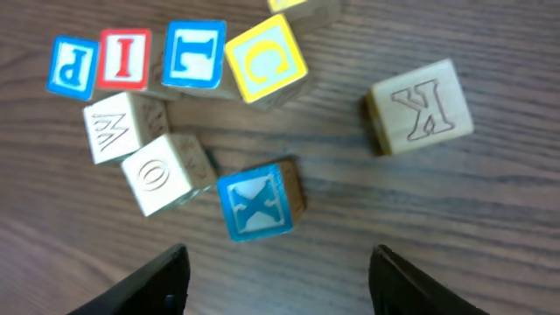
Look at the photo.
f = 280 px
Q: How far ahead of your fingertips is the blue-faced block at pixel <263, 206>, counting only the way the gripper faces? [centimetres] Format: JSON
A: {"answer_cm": 3.0}
